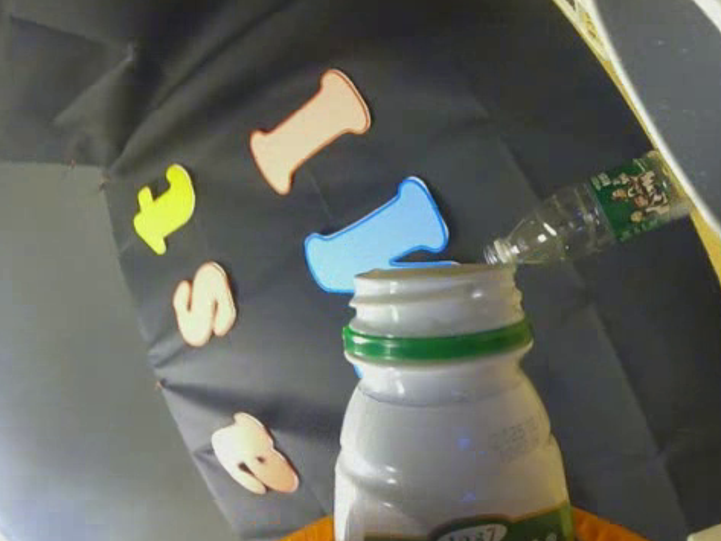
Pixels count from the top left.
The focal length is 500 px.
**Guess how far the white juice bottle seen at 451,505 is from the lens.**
approx. 8.3 cm

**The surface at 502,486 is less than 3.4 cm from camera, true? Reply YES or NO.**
NO

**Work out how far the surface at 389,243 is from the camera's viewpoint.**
approx. 89.9 cm

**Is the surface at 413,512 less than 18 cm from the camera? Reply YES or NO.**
YES

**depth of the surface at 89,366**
approx. 122.0 cm

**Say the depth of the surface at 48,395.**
approx. 112.1 cm

